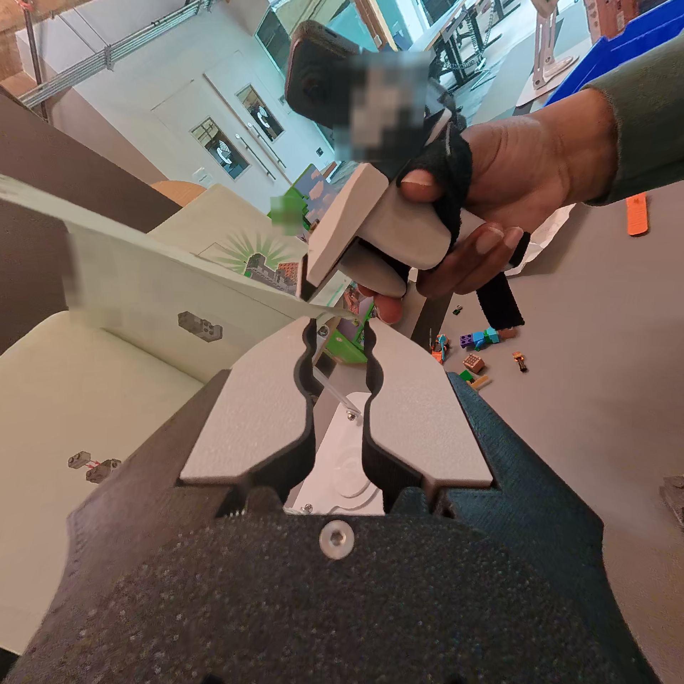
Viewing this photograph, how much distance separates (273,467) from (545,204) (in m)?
0.228

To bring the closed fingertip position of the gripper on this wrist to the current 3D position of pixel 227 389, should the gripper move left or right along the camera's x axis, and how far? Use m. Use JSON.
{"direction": "left", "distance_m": 0.032}

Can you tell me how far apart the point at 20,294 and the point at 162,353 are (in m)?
0.111

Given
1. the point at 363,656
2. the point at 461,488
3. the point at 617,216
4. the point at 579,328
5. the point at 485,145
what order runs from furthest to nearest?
the point at 617,216, the point at 579,328, the point at 485,145, the point at 461,488, the point at 363,656

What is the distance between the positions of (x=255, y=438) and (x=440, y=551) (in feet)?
0.149

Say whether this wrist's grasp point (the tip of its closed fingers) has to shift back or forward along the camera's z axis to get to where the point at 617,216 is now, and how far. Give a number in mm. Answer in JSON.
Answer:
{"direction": "forward", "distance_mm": 215}

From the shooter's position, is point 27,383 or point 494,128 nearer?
point 494,128

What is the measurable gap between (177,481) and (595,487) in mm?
295

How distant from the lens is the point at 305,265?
13.9cm

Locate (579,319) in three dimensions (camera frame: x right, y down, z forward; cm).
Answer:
(25.7, -2.4, 31.0)

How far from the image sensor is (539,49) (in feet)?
2.275

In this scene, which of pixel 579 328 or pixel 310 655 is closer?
pixel 310 655

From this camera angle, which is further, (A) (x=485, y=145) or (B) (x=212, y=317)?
(B) (x=212, y=317)

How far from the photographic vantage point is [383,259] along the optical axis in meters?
0.175

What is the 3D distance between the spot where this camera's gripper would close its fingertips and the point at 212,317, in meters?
0.130

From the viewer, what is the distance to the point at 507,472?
0.212 feet

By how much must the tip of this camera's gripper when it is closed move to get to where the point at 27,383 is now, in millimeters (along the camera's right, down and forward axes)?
(-214, 38, 53)

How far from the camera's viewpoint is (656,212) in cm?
32.9

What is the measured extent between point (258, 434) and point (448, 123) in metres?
0.164

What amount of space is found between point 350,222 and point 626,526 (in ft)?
0.914

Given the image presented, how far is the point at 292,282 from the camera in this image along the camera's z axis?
301 mm

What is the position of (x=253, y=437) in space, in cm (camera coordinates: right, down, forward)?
(-2.2, 2.3, 7.1)

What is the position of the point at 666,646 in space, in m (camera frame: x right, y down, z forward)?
(0.187, 0.175, 0.165)

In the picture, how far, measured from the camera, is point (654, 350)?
25.3 cm

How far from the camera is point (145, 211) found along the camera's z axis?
27.5 cm

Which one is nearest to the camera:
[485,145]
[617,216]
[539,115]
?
[485,145]

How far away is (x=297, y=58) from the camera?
171mm
